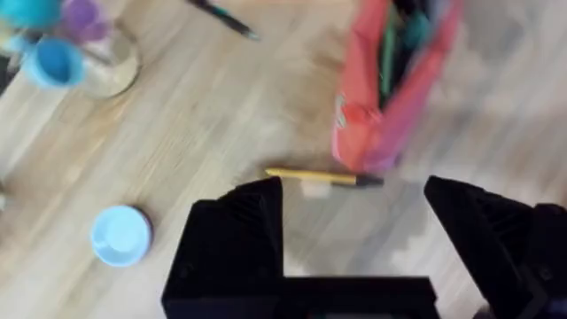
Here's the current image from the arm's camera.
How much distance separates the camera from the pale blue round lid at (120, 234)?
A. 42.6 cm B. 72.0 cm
A
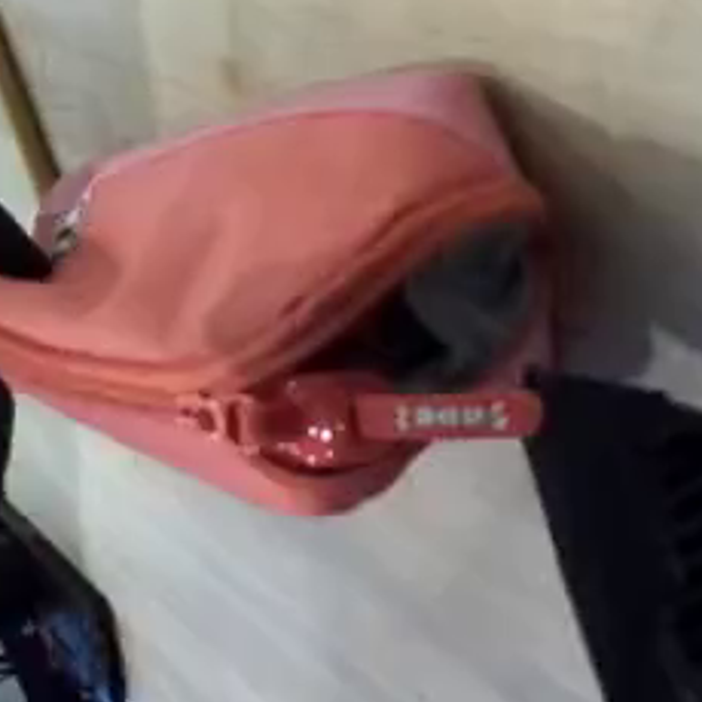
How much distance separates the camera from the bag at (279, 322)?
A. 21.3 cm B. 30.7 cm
A
